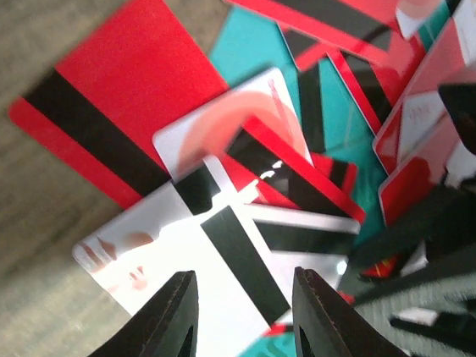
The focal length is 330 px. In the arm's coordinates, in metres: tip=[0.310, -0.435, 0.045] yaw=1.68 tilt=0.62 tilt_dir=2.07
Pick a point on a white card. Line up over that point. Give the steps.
White card: at (157, 239)
Where the gripper would land: (199, 250)
Gap right in the picture ≈ -0.015 m
Gap up in the picture ≈ 0.008 m
Picture right, in the arm's axes = (cos(yaw), sin(yaw)) = (cos(1.68), sin(1.68)) = (-0.109, 0.994)
Picture up, in the arm's axes = (-sin(yaw), cos(yaw)) = (-0.994, -0.109)
Move = gap right × picture right + gap up × picture up = -0.015 × (-0.109, 0.994) + 0.008 × (-0.994, -0.109) = (-0.006, -0.016) m
New position = tip + move = (0.310, -0.435) + (-0.006, -0.016) = (0.304, -0.451) m
Length of the move = √((-0.006)² + (-0.016)²) = 0.017 m
Lined up to begin with (within 0.02 m)? 0.017 < 0.02, so yes
